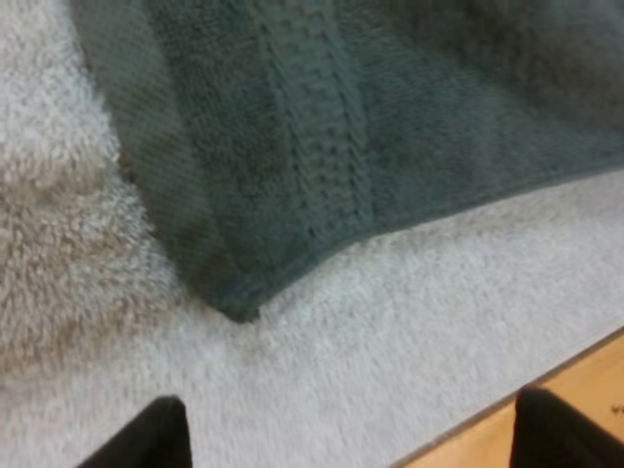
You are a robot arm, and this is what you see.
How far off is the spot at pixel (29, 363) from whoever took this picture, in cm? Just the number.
15.5
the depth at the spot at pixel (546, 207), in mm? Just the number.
273
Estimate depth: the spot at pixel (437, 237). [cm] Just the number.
23.6
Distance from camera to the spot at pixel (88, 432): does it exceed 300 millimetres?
no
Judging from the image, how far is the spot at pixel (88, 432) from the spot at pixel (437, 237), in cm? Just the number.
14.1
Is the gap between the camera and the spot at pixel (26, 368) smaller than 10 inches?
yes
